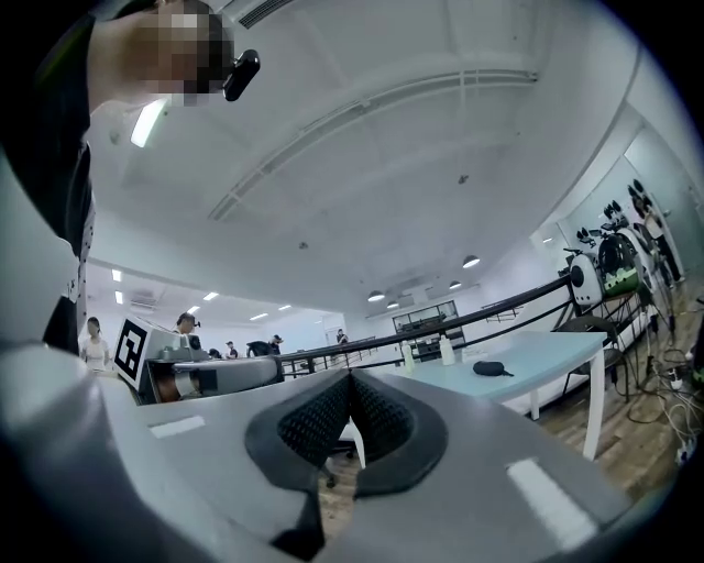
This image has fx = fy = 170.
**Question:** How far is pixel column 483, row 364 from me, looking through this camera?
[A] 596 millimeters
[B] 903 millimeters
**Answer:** [A]

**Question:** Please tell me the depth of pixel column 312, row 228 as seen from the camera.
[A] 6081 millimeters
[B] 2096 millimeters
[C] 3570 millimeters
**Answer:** [C]

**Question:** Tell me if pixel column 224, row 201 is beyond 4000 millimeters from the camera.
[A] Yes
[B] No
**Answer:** [B]

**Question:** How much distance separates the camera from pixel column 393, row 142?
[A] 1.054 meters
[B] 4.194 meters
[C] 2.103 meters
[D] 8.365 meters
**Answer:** [C]

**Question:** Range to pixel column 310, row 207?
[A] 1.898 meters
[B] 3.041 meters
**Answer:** [B]

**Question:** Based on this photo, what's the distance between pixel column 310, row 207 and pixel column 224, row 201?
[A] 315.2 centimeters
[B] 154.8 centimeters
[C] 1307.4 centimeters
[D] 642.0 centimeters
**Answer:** [B]

